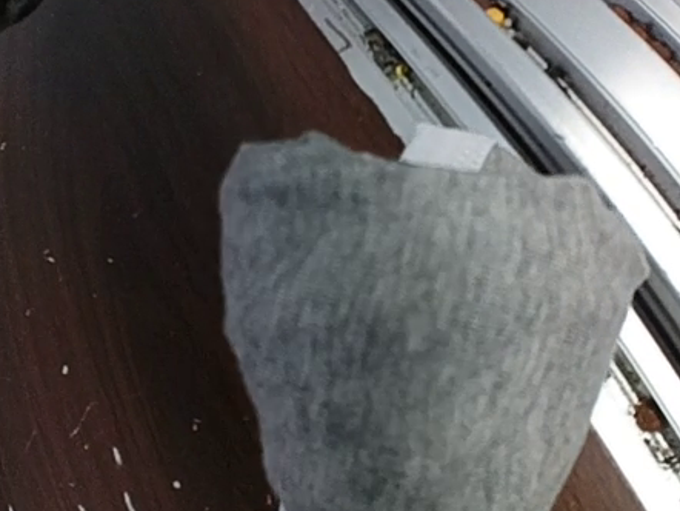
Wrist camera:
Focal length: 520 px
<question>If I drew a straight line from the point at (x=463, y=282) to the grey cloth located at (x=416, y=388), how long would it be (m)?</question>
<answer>0.013</answer>
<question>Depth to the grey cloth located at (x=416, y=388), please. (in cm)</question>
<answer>5.4</answer>
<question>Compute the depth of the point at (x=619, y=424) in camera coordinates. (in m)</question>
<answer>0.114</answer>
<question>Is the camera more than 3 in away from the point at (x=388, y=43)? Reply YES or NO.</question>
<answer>YES</answer>
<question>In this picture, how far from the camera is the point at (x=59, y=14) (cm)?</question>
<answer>21.3</answer>
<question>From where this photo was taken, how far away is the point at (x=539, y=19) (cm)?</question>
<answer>12.7</answer>
